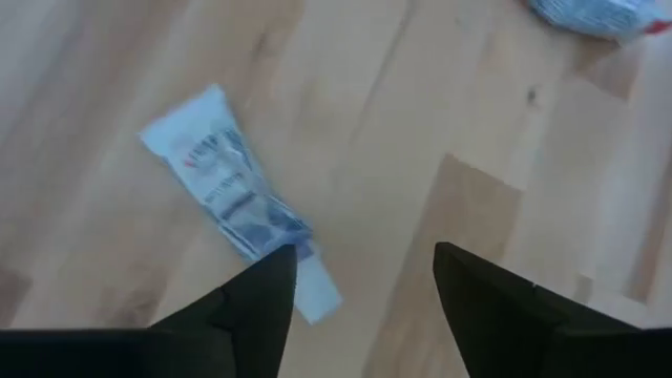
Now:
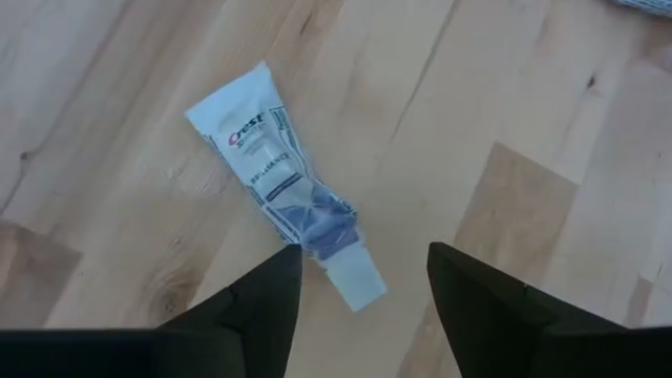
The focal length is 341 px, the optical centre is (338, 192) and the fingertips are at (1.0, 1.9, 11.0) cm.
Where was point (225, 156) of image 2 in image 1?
[180, 177]
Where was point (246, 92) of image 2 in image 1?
[198, 115]
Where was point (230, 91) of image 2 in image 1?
[182, 114]
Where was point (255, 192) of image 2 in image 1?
[211, 211]
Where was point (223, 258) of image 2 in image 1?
[182, 278]
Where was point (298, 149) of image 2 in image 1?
[253, 168]
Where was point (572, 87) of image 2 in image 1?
[515, 102]
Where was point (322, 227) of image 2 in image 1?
[277, 243]
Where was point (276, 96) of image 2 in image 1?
[229, 116]
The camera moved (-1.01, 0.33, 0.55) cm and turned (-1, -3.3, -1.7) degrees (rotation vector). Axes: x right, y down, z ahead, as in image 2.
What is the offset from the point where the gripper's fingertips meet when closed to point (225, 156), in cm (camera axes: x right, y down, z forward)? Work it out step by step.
In image 1: (180, 177)
Lens distortion: small
With the camera's turn undone = (180, 177) rotated by (1, 3.3, 1.7) degrees = (204, 167)
Disparity in x = 204 − 225 = -21 px
Pixels from centre = 204 − 338 = -134 px
Depth = (focal length × move right − pixels from centre × move ahead) / disparity = (341 × (-1.01) − (-134) × 0.55) / (-21) = (-344.41 − (-73.7)) / (-21) = -270.71 / (-21) = 12.9 cm
Right of the camera = (x − centre x) × depth / focal length = (225 − 338) × 12.9 / 341 = -4.3 cm
Down from the camera = (y − centre y) × depth / focal length = (156 − 192) × 12.9 / 341 = -1.4 cm
From the fingertips = (right, down, depth) − fingertips = (-4.3, -1.4, 12.9) − (1.0, 1.9, 11.0) = (-5.3, -3.3, 1.9) cm
If I closed now, would that point be between the fingertips? no
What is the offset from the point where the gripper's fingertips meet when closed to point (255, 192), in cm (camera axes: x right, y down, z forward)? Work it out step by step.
In image 1: (211, 211)
Lens distortion: small
With the camera's turn undone = (211, 211) rotated by (1, 3.3, 1.7) degrees = (233, 201)
Disparity in x = 233 − 255 = -22 px
Pixels from centre = 233 − 338 = -105 px
Depth = (focal length × move right − pixels from centre × move ahead) / disparity = (341 × (-1.01) − (-105) × 0.55) / (-22) = (-344.41 − (-57.75)) / (-22) = -286.66 / (-22) = 13.0 cm
Right of the camera = (x − centre x) × depth / focal length = (255 − 338) × 13.0 / 341 = -3.2 cm
Down from the camera = (y − centre y) × depth / focal length = (192 − 192) × 13.0 / 341 = 0.0 cm
From the fingertips = (right, down, depth) − fingertips = (-3.2, 0.0, 13.0) − (1.0, 1.9, 11.0) = (-4.2, -1.9, 2.0) cm
If I closed now, would that point be between the fingertips? no
